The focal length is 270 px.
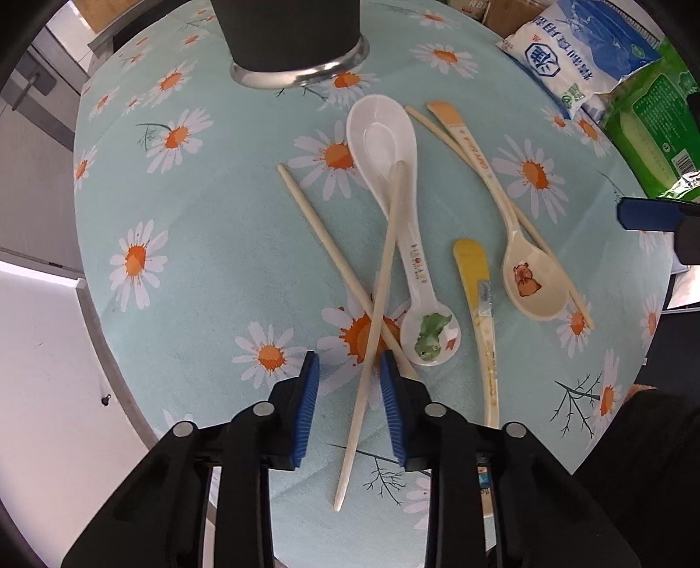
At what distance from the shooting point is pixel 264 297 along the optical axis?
13.4 centimetres

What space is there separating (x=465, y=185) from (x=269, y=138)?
0.408 feet

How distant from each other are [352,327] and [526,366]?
103mm

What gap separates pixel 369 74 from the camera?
15.4 centimetres

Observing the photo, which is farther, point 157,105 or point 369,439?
point 157,105

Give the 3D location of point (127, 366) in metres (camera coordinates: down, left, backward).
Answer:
(0.050, 0.150, -0.129)

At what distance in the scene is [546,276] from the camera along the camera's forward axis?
5.05 inches

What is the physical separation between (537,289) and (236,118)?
0.225 meters

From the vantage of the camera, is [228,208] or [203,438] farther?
[228,208]

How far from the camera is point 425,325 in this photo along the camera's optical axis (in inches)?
4.97

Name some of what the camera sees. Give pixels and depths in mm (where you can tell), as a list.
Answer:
- tabletop [219,209]: 140 mm
- blue-and-white bag [577,48]
- black cup [293,39]
- pale chopstick [376,314]: 128 mm
- white spoon [389,174]: 132 mm
- yellow-handled spoon [478,305]: 123 mm

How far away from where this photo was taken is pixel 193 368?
12.9 centimetres

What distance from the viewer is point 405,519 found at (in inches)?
4.58

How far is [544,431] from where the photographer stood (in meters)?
0.121

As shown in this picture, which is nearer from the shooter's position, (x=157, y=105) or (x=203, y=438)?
(x=203, y=438)

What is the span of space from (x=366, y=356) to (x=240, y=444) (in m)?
0.078

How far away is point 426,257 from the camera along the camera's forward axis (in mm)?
136

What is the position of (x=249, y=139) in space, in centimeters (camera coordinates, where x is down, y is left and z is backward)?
(-10.0, 6.7, -14.7)
